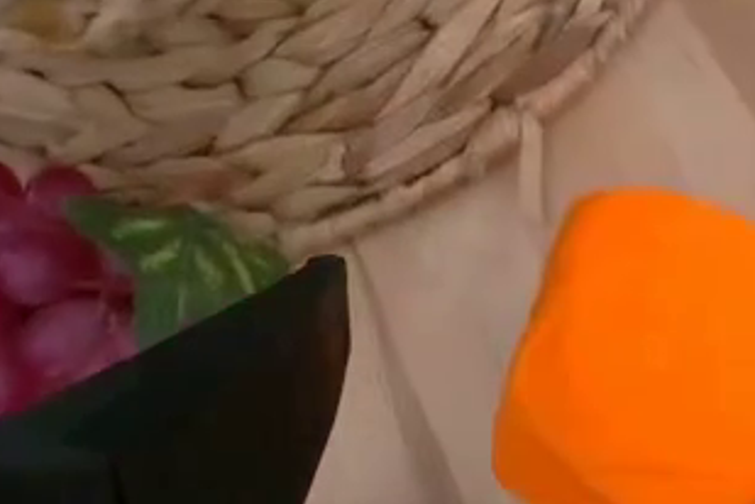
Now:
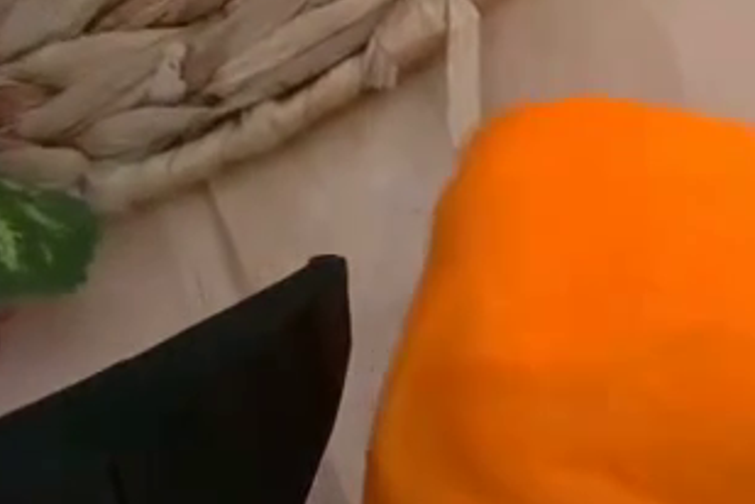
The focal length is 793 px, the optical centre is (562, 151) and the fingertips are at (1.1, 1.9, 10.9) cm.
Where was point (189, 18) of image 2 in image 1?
[347, 126]
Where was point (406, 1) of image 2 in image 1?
[492, 119]
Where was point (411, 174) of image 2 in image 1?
[493, 236]
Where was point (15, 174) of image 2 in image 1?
[236, 231]
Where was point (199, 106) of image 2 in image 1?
[352, 186]
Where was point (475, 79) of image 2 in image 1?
[538, 173]
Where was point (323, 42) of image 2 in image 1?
[437, 146]
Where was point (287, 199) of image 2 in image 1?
[408, 251]
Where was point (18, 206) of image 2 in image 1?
[248, 254]
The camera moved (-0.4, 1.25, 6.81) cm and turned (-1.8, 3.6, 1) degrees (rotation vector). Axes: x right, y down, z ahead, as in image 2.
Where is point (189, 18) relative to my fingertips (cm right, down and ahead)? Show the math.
Same point in image 1: (347, 126)
Lens distortion: small
Without the rotation = (347, 126) rotated by (1.8, -3.6, -1) degrees = (292, 105)
Shift in x = 292 - 189 = 103 px
Pixels from centre = 292 - 562 = -270 px
Depth = (focal length * move right - pixels from centre * move ahead) / shift = (793 * (-0.4) - (-270) * 6.81) / 103 = (-317.2 - (-1838.7)) / 103 = 1521.5 / 103 = 14.8 cm
Right of the camera = (x - centre x) * depth / focal length = (189 - 562) * 14.8 / 793 = -7.0 cm
Down from the camera = (y - centre y) * depth / focal length = (18 - 151) * 14.8 / 793 = -2.5 cm
Offset = (right, down, depth) - fingertips = (-7.0, -2.5, 14.8) - (1.1, 1.9, 10.9) = (-8.1, -4.4, 3.9) cm
Is that point where the fingertips would close? no
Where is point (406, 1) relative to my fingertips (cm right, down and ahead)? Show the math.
Same point in image 1: (492, 119)
Lens distortion: small
Without the rotation = (492, 119) rotated by (1.8, -3.6, -1) degrees = (440, 95)
Shift in y = 95 - 1 = 94 px
Pixels from centre = 95 - 151 = -56 px
Depth = (focal length * move down - pixels from centre * move ahead) / shift = (793 * 1.25 - (-56) * 6.81) / 94 = (991.25 - (-381.36)) / 94 = 1372.61 / 94 = 14.6 cm
Right of the camera = (x - centre x) * depth / focal length = (406 - 562) * 14.6 / 793 = -2.9 cm
Down from the camera = (y - centre y) * depth / focal length = (1 - 151) * 14.6 / 793 = -2.8 cm
Offset = (right, down, depth) - fingertips = (-2.9, -2.8, 14.6) - (1.1, 1.9, 10.9) = (-4.0, -4.7, 3.7) cm
Is that point where the fingertips would close? no
